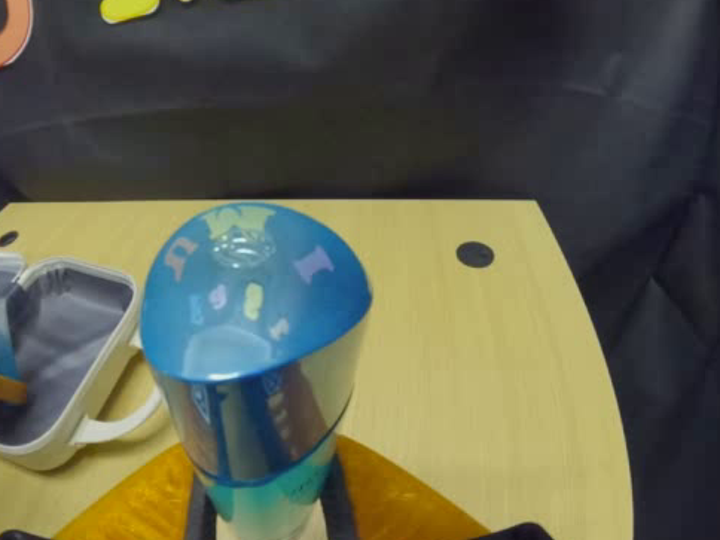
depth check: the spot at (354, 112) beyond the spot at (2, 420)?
yes
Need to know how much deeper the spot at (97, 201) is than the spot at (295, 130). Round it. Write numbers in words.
fourteen centimetres
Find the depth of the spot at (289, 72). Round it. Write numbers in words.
seventy centimetres
